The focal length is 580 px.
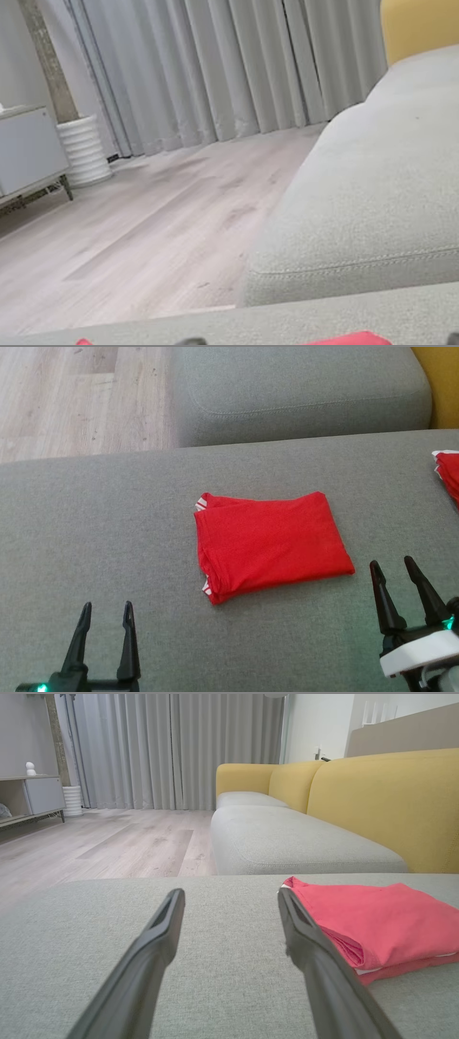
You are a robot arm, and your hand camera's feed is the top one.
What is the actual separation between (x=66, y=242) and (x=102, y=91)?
202.8cm

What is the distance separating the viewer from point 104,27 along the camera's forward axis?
413.7 centimetres

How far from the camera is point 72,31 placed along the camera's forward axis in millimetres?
4219

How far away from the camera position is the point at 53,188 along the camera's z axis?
3.517m

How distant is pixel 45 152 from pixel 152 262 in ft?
4.773

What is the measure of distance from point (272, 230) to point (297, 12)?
3147mm

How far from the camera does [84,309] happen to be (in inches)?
63.87

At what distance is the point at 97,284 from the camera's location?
5.896 ft

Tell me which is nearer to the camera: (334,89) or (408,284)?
(408,284)

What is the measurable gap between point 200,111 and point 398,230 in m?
3.486

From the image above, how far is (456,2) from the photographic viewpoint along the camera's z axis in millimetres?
2608

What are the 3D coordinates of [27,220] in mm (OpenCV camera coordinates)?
(-964, 244, 2998)

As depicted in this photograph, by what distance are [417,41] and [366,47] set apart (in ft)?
2.861

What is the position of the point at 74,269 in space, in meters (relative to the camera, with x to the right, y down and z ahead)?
(-0.513, 0.324, 2.015)

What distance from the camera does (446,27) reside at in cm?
265.4

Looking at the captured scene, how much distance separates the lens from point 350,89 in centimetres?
368.5

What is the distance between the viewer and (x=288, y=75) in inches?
149.87

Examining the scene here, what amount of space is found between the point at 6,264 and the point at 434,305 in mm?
2168

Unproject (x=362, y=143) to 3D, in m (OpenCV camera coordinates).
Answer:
(0.224, -0.050, 0.992)
